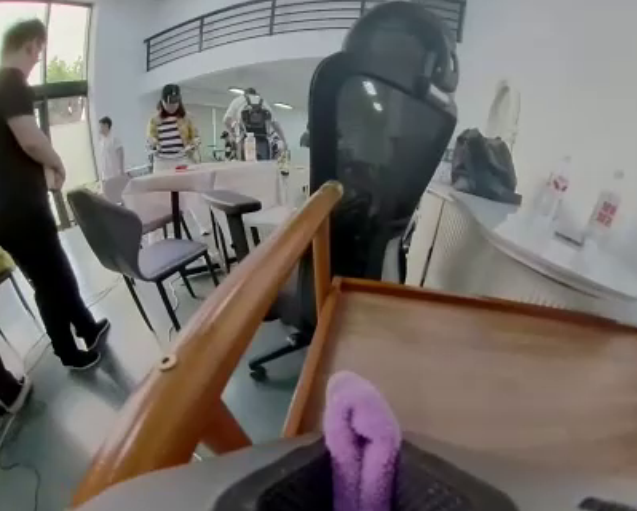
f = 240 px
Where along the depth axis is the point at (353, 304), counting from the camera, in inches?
Close to 11.8 in.
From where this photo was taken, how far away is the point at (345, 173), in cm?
Somewhere near 47.0 cm.
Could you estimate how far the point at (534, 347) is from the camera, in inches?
Maybe 8.4 in.
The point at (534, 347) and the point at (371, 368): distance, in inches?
Somewhere around 8.6 in.
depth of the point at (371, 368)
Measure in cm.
20.8 cm.
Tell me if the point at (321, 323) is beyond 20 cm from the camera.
yes
